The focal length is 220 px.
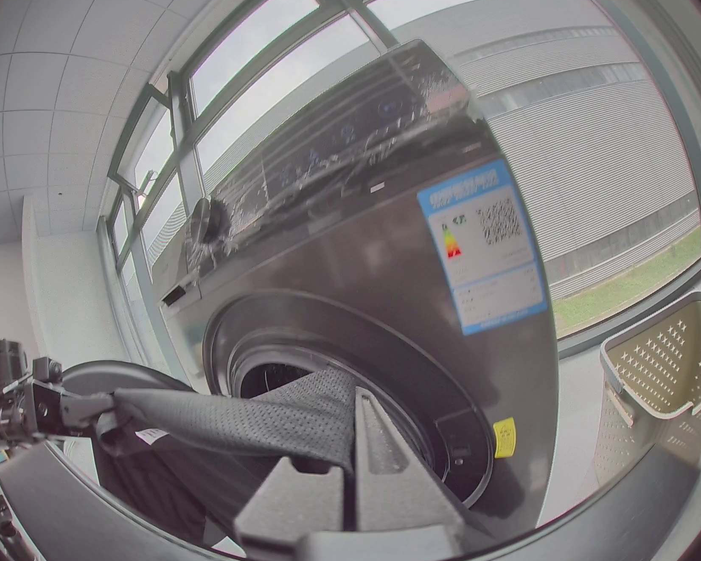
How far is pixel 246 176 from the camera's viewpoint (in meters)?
0.20

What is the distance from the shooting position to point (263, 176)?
0.628 ft

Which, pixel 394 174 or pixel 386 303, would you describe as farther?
pixel 386 303

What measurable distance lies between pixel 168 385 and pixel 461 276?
0.45 m

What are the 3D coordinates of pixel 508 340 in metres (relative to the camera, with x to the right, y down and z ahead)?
(0.119, 0.046, 0.142)

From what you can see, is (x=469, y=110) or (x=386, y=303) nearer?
(x=469, y=110)

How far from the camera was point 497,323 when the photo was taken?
143 mm

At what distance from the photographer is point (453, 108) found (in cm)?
11.3

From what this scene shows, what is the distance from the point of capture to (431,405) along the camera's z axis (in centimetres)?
18.5

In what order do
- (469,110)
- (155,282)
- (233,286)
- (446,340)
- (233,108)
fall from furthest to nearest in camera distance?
(233,108)
(155,282)
(233,286)
(446,340)
(469,110)

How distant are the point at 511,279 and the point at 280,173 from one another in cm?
20.7

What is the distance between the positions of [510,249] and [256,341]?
283mm

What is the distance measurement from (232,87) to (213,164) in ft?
1.82

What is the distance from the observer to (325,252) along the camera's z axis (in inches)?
7.29

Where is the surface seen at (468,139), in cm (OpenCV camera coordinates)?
(8.2, -9.6, 12.3)

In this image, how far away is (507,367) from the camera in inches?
5.72

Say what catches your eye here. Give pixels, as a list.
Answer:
- cream perforated laundry basket (625, 440)
- grey ribbed facade (598, 142)

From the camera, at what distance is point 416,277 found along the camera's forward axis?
0.16 m
